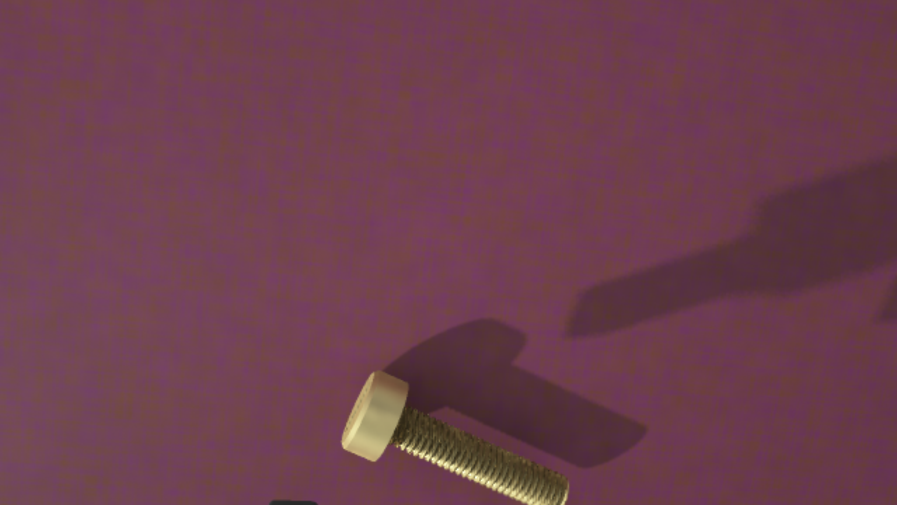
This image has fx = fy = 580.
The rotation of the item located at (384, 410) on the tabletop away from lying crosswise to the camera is 27 deg.
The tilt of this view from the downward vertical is 9 deg.
